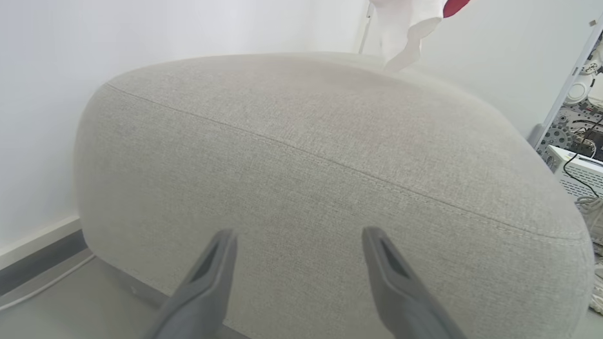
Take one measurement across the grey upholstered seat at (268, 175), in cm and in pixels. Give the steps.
Physical size ≈ 50.5 cm
Edges: (103, 87), (570, 336)
Size in pixels = √((570 - 103)² + (336 - 87)²) = 529 px
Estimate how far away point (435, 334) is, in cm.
6.8
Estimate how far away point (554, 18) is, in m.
0.96
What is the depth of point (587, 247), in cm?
24.8
